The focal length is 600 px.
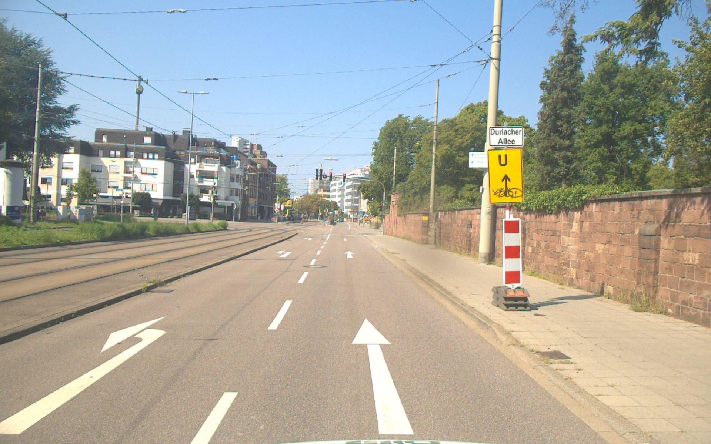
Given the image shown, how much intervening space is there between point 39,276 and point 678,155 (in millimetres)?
21528

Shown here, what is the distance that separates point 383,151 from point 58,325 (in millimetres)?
65920

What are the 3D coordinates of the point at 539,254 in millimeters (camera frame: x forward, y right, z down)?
(16145, 4812, 922)

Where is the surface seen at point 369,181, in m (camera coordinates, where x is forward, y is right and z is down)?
(72.40, 0.91, -4.30)

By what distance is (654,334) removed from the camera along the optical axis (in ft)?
25.7

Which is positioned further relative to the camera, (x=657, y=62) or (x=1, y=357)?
(x=657, y=62)

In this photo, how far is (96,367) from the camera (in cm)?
605

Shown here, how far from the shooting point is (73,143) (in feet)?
208

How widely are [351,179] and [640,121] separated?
27191mm

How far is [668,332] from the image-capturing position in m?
7.89

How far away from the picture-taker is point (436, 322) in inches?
354

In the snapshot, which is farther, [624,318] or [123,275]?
[123,275]

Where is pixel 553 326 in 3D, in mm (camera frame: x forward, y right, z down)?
(8139, 2614, 1410)

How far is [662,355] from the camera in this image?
260 inches

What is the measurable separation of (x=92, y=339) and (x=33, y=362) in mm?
1077

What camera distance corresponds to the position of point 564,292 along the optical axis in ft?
40.3

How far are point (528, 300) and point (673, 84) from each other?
9888 mm

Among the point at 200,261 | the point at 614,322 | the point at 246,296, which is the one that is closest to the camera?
the point at 614,322

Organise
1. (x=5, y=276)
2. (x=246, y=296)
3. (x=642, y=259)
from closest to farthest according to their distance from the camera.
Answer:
(x=642, y=259), (x=246, y=296), (x=5, y=276)

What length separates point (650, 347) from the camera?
23.0ft

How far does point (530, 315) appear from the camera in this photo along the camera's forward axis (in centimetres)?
942

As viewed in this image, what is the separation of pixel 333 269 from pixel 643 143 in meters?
45.4
